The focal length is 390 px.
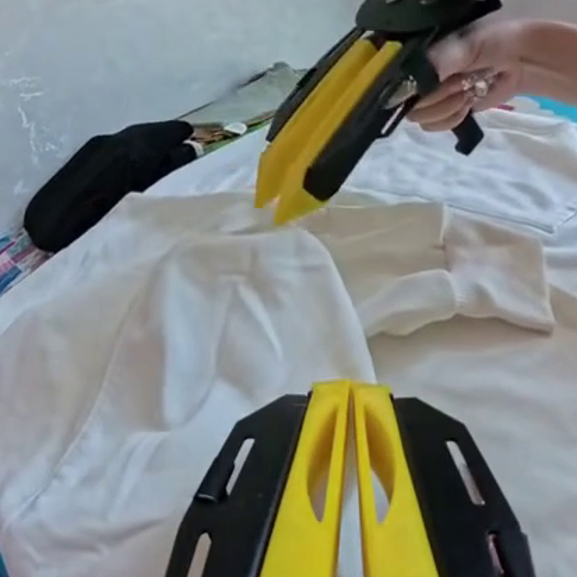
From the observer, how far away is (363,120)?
163mm

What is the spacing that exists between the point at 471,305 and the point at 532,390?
6.0 centimetres

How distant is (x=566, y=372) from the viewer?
7.12 inches

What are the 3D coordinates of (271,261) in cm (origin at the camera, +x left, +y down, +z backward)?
(1.0, -1.7, -24.7)

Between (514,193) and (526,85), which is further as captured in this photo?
(514,193)

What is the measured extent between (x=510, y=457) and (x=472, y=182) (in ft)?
0.977

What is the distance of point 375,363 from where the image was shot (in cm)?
22.4

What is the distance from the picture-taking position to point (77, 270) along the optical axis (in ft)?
1.456

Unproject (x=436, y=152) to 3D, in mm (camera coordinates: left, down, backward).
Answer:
(-168, -167, -440)

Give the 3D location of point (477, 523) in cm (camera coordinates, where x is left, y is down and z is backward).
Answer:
(-3.6, 4.5, -6.1)

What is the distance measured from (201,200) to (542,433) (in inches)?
15.28

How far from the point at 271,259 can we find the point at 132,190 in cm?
40.9

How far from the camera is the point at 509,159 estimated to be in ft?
1.289

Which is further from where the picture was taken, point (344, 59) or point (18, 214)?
point (18, 214)

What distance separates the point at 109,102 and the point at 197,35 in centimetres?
28.9

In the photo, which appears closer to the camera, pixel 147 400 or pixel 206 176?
pixel 147 400

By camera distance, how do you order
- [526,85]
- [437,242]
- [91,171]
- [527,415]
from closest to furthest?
[527,415], [526,85], [437,242], [91,171]

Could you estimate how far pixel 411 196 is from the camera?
37.5cm

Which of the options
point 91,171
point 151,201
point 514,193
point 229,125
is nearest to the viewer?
point 514,193

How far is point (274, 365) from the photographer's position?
0.204m

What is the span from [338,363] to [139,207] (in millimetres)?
390

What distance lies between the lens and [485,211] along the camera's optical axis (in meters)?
0.328

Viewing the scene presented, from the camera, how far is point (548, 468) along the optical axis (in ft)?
0.487
